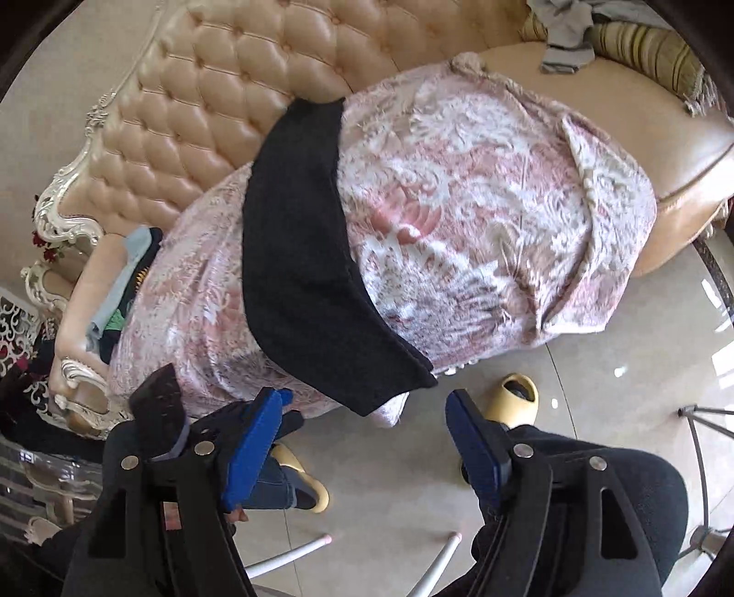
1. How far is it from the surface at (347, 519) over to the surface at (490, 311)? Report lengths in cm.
I get 64.8 cm.
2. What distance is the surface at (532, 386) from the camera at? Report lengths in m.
Estimated at 0.497 m.
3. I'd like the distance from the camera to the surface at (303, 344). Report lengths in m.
0.238 m or so.
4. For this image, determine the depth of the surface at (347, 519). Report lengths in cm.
About 58.0 cm.
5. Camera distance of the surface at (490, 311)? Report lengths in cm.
About 22.4 cm from the camera.
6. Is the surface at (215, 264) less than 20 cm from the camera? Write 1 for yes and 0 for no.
0
